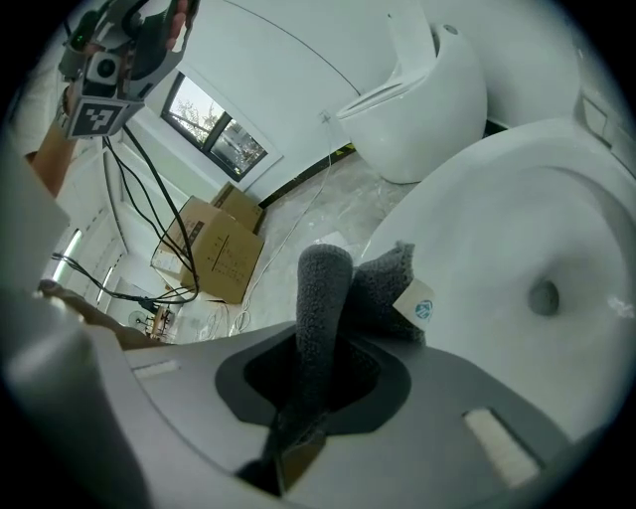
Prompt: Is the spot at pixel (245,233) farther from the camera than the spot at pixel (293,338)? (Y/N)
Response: Y

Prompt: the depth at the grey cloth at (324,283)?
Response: 85 mm

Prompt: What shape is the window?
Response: Rectangular

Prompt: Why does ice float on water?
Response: Ice is less dense than liquid water.

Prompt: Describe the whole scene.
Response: A fisheye view shows a gripper with a grey cloth next to a large white basin. Behind it are a white toilet, a dark-framed window and cardboard boxes on a pale floor. Another device with a black-and-white square marker and cables is at the upper left.

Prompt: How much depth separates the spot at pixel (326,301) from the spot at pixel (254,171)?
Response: 1425 mm

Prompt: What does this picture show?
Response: A gripper holds a dark grey cloth beside a white basin, with a white toilet and cardboard boxes in the background.

